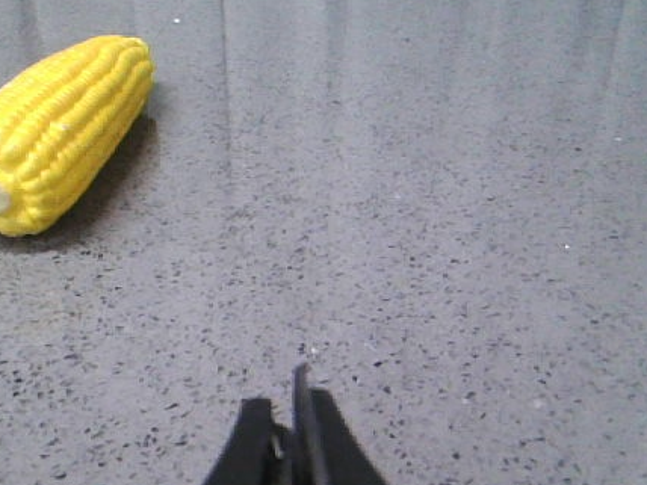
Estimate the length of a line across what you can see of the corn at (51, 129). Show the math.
Real size ≈ 5.1 cm
Edge pixels: (6, 84), (96, 174)
Size in the image = √((96 - 6)² + (174 - 84)²) = 127 px
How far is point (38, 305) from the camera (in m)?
0.252
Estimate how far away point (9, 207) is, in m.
0.269
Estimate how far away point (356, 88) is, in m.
0.431
